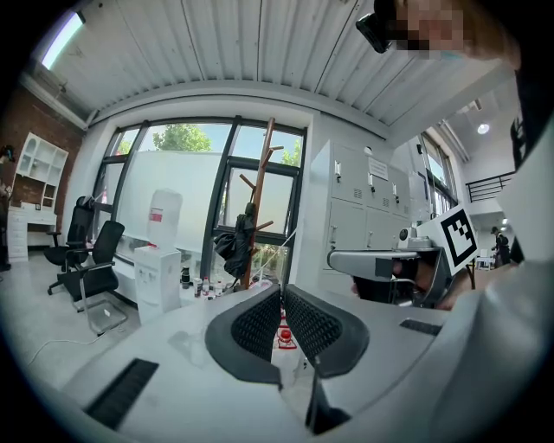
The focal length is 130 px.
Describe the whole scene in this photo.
A wide fisheye view shows a bright room with large dark-framed windows, a white corrugated ceiling and pale lockers. Dark office chairs and a water dispenser stand on the left, and a wooden coat stand holds dark items by the windows. Dark textured gripper jaws fill the lower middle, with another device bearing a black-and-white square marker on the right.
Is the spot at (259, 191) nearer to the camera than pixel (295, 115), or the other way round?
spot at (259, 191)
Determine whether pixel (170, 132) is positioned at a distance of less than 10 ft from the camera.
yes
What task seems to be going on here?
The task isn't clear, but a gripper is being held or moved around a room, with its jaws near a small red item.
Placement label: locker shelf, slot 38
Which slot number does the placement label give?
Slot 38
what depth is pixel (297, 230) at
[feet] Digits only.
4.5
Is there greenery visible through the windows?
Yes, green foliage can be seen outside through the windows.
